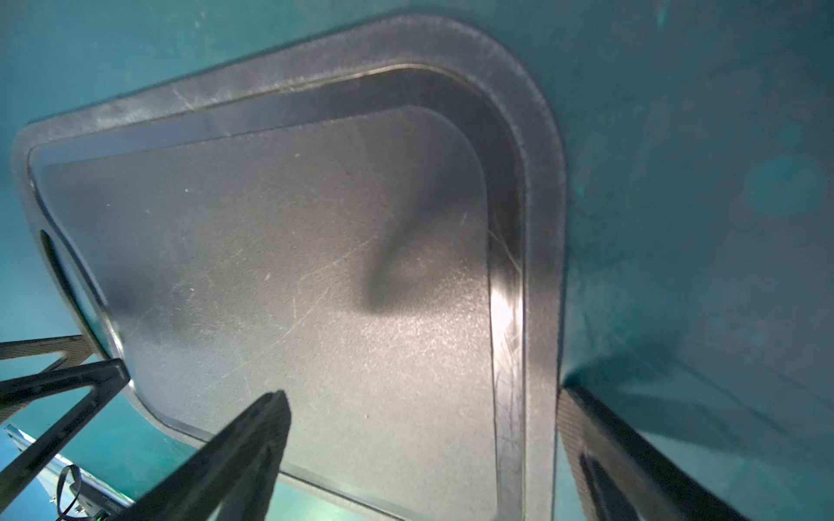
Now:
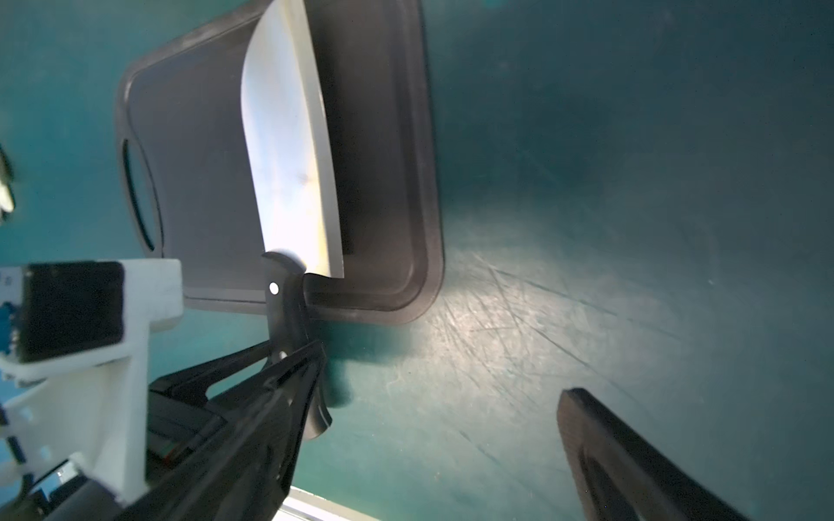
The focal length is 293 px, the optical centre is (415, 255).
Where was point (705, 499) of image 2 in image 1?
on the gripper
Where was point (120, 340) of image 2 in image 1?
moved
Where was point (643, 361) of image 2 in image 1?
out of view
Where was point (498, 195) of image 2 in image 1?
hidden
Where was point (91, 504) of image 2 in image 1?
moved
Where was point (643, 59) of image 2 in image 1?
out of view
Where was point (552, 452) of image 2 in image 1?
out of view
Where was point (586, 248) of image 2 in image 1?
out of view
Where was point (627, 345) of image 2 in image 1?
out of view
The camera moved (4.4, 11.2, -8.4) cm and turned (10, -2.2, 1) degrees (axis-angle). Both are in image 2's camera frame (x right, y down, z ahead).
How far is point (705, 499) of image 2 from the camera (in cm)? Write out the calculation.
In image 1: it moves with the camera, so can't triangulate
Estimated depth ≈ 5.5 cm
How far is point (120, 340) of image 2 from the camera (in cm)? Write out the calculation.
In image 1: it moved, so can't triangulate
Estimated depth ≈ 10.6 cm
